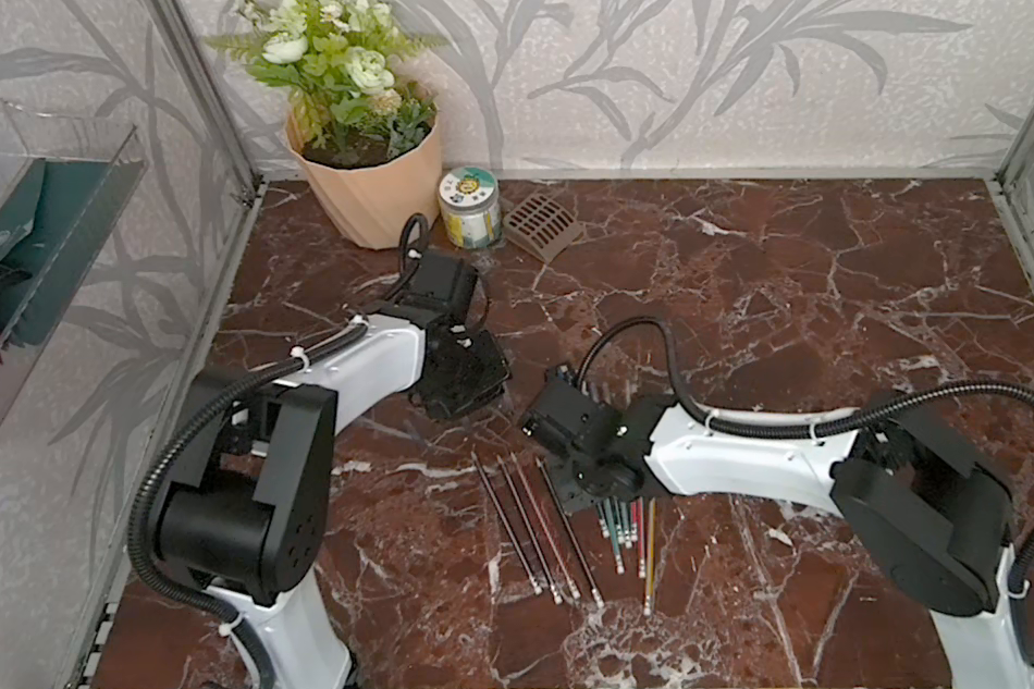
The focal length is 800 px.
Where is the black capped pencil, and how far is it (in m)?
(595, 600), 0.838 m
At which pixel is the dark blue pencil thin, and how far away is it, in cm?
(532, 582), 84.7 cm
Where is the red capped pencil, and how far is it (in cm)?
(574, 594), 83.9 cm
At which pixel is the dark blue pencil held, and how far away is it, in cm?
(554, 594), 83.8 cm
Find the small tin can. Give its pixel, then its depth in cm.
(469, 195), 109.8 cm
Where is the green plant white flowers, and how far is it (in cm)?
(353, 103), 100.2 cm
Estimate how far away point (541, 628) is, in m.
0.83
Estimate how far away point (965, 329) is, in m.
1.06
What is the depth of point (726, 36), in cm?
109.4
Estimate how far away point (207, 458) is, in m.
0.50
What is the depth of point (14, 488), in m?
0.79
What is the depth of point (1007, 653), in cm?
57.7
